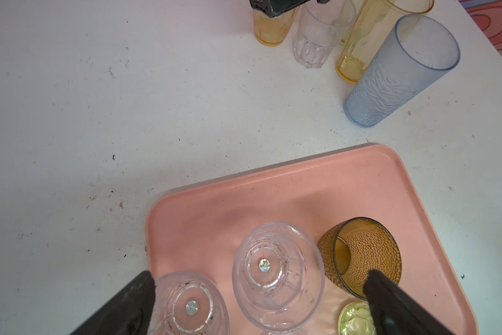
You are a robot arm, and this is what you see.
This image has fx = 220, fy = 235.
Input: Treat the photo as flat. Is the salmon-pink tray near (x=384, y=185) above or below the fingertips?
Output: In the photo, the salmon-pink tray near (x=384, y=185) is above the fingertips.
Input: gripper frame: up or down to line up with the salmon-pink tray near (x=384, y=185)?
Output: Move down.
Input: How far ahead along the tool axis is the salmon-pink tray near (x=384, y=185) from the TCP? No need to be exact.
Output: 22 cm from the fingertips.
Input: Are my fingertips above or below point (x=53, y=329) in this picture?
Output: The fingertips appear above point (x=53, y=329) in the picture.
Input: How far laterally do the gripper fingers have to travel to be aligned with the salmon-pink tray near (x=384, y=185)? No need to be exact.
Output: From here, 20 cm right.
